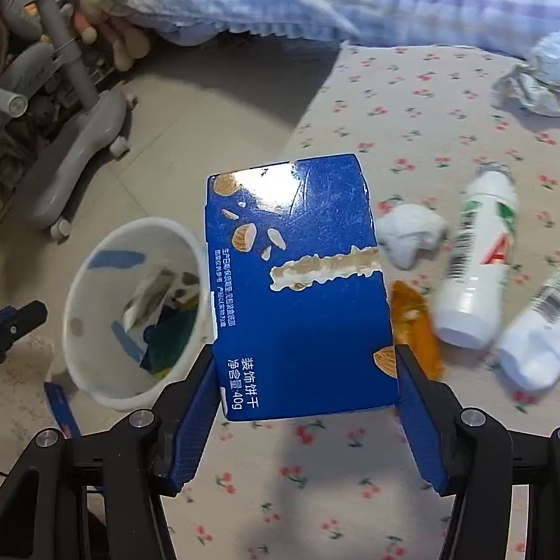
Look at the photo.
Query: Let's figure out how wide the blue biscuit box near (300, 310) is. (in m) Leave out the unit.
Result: 0.055
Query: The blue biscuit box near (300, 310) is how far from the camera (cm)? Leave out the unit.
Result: 10.6
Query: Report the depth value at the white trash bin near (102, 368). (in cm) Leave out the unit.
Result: 30.5
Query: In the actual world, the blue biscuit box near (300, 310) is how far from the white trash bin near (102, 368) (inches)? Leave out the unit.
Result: 12.1
